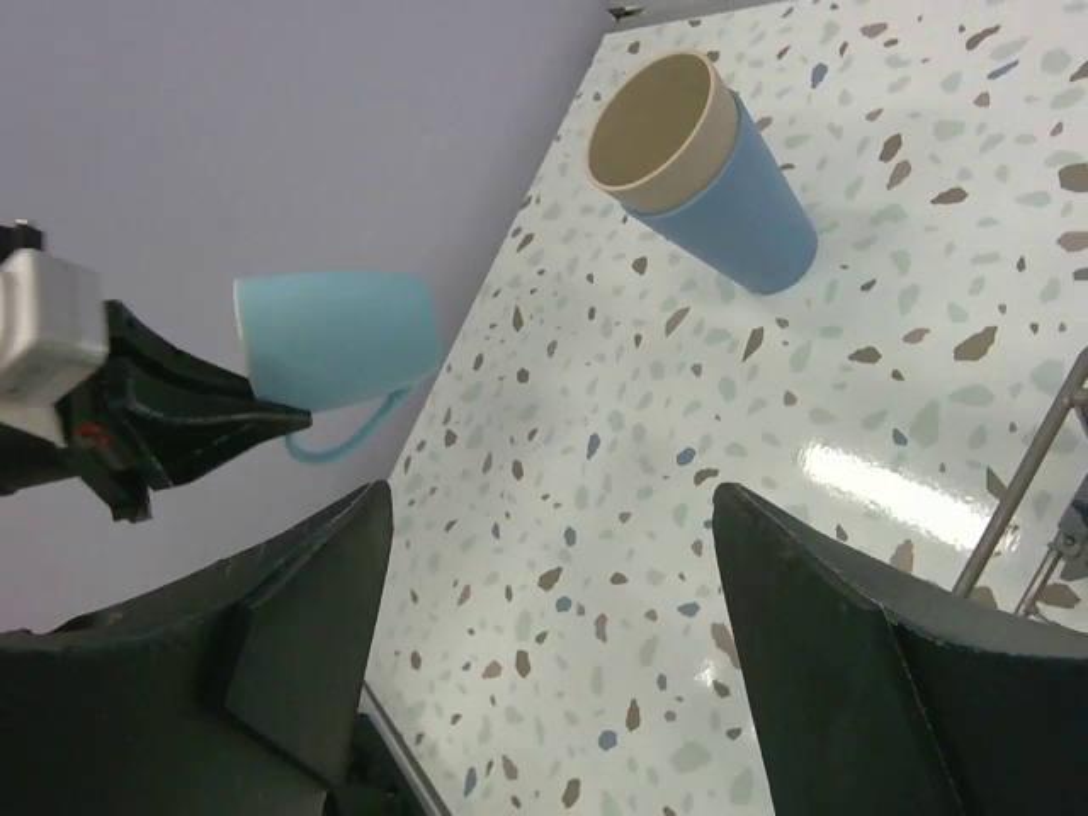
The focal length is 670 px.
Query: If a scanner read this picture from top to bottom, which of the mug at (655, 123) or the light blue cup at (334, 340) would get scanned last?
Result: the light blue cup
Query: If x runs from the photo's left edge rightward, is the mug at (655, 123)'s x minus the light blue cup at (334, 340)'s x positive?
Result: yes
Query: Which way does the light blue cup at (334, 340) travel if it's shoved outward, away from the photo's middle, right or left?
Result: left
